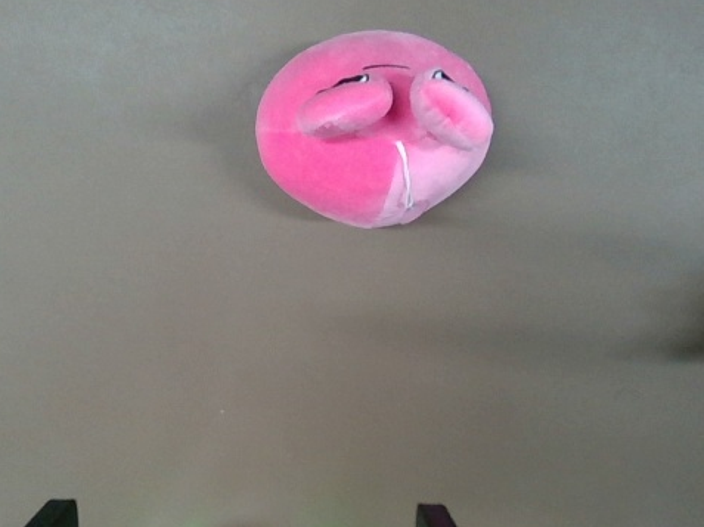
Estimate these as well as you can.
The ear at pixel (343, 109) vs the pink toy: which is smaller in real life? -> ear
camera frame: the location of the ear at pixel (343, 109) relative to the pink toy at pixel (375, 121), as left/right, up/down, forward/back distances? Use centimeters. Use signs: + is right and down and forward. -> -2.2, -0.3, -1.2
